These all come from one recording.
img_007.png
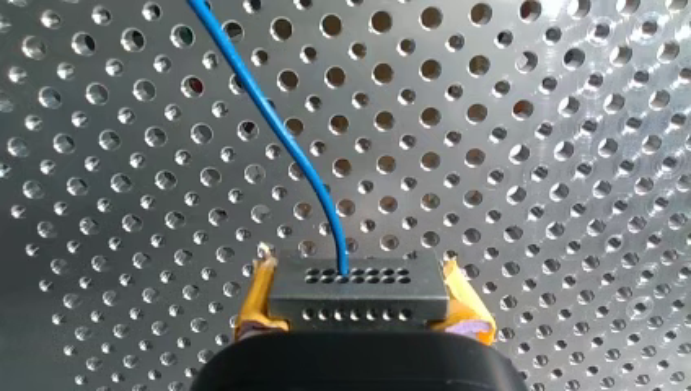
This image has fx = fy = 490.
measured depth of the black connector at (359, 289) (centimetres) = 11.1
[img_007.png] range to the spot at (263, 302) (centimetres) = 11.6
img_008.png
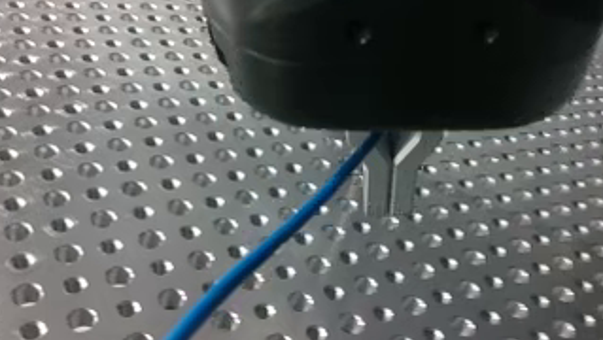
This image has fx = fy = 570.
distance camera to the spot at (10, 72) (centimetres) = 28.1
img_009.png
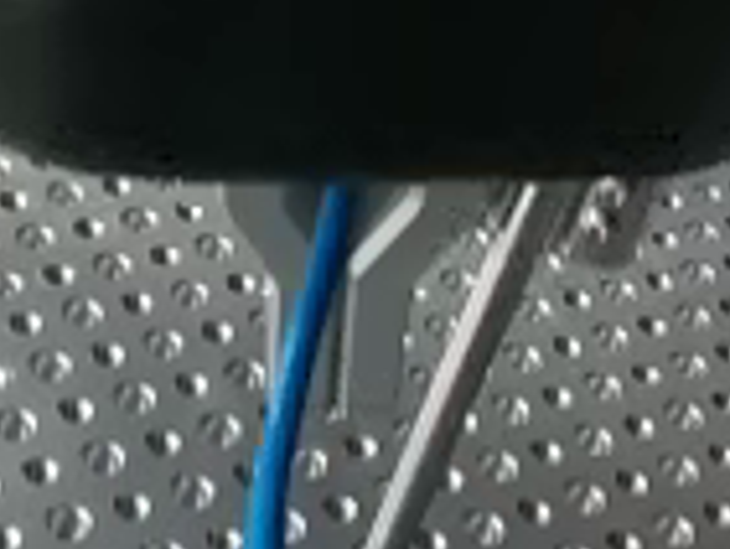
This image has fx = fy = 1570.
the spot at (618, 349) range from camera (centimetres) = 40.2
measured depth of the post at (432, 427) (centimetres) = 26.9
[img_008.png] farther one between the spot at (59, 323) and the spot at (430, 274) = spot at (430, 274)
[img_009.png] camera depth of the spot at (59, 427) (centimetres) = 32.7
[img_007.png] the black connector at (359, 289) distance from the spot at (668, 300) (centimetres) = 22.5
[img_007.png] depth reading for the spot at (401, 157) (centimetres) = 22.2
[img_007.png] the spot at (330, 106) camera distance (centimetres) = 21.2
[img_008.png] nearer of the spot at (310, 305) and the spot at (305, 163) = spot at (310, 305)
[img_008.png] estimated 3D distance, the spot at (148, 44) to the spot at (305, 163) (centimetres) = 12.2
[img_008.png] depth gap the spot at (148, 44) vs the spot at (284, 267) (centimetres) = 10.5
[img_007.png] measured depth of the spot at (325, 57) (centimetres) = 20.4
